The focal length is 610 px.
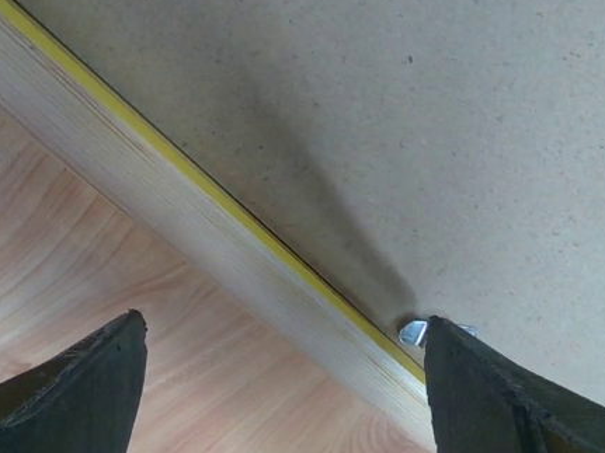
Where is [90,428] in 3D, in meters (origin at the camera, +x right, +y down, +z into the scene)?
(-0.037, 0.035, 0.103)

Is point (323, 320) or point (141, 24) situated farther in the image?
point (323, 320)

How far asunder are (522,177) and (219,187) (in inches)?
2.98

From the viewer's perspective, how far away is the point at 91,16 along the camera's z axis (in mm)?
122

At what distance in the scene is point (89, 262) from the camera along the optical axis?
148 millimetres

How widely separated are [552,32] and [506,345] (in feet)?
0.29

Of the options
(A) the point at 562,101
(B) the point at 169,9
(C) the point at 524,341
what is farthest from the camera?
(C) the point at 524,341

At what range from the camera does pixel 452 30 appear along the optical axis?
13.4cm

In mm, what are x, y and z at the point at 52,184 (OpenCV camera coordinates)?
(-57, -10, 137)

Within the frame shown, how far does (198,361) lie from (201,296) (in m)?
0.02

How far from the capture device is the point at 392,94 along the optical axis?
0.457 ft

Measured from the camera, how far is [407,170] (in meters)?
0.15

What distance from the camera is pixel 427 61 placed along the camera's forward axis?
13.7 cm

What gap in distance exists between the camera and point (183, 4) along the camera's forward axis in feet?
0.41

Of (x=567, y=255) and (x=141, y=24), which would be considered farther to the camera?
(x=567, y=255)

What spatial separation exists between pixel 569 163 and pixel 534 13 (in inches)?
1.56

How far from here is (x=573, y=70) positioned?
0.468 ft
